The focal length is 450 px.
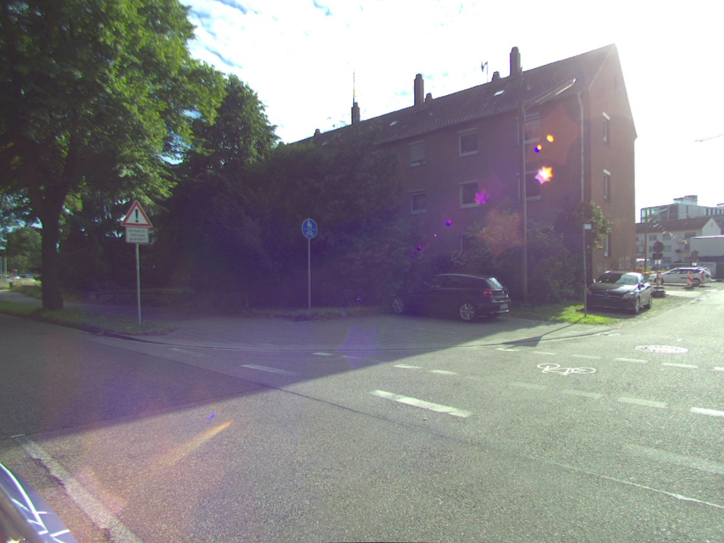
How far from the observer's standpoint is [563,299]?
17.1m

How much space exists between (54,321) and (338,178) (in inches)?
436

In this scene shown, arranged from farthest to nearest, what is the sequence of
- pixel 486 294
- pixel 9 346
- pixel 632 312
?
pixel 632 312 → pixel 486 294 → pixel 9 346

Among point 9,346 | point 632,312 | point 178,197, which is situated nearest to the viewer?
point 9,346

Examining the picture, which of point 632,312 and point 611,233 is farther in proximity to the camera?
point 611,233

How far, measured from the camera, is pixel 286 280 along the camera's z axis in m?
17.2

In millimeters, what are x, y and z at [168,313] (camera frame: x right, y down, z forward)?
(-7369, 1568, 17567)

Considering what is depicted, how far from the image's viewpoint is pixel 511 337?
10758 mm

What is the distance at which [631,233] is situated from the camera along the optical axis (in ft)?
84.8

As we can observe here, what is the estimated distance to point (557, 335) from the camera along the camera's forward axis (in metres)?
10.9

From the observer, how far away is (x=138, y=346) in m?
10.5

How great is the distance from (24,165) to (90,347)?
42.7 ft

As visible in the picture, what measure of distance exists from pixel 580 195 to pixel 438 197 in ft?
25.4

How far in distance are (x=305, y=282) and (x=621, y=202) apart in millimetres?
17923

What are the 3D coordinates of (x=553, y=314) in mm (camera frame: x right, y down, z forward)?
(6446, 1404, 14915)

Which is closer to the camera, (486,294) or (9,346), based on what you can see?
(9,346)

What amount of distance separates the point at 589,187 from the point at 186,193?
1953cm

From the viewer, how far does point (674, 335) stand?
10.7m

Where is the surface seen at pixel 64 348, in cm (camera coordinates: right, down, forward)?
(-657, 165, 1026)

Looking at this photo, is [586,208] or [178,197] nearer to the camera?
[586,208]

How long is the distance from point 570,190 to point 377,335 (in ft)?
46.6

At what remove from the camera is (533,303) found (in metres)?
15.9

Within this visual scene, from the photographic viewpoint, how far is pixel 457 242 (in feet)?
81.1
